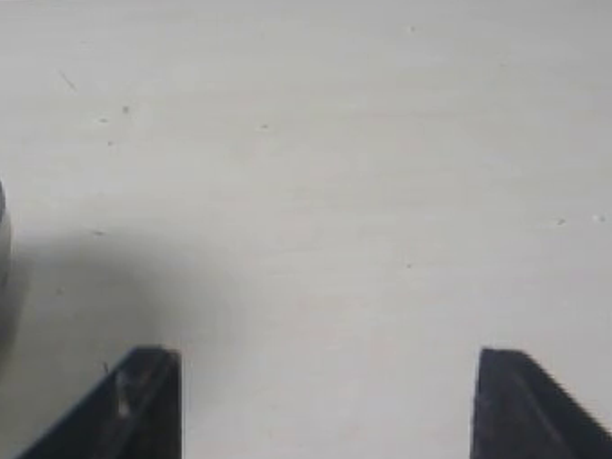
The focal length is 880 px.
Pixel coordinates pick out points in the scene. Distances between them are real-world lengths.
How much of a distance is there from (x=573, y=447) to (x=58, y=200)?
0.39 m

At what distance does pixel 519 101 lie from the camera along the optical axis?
51.2 centimetres

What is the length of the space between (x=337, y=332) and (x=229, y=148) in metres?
0.15

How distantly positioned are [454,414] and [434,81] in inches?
10.04

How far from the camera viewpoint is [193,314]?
0.38m

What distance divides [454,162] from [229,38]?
0.20 meters

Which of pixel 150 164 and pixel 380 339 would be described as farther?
pixel 150 164

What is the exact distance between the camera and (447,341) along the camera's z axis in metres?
0.36

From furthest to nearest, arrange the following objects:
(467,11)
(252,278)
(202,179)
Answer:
(467,11)
(202,179)
(252,278)

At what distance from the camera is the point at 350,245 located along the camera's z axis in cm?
41.6

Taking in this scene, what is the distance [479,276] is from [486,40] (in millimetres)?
235

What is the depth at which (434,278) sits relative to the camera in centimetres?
39.5

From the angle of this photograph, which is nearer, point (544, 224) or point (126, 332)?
point (126, 332)

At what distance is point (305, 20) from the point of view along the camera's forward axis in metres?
0.61

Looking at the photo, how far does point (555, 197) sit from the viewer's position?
438 millimetres

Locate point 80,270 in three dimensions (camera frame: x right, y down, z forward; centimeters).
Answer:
(-10.3, 1.8, 41.0)

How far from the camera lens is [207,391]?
1.149 feet

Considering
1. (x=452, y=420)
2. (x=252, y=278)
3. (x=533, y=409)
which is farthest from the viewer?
(x=252, y=278)

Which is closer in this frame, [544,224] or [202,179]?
[544,224]

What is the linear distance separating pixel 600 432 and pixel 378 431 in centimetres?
24.1

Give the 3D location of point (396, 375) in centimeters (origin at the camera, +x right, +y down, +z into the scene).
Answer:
(3.6, 5.7, 35.2)

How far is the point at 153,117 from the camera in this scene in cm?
51.4

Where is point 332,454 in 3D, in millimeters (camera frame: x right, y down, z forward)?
(10, 80, 324)
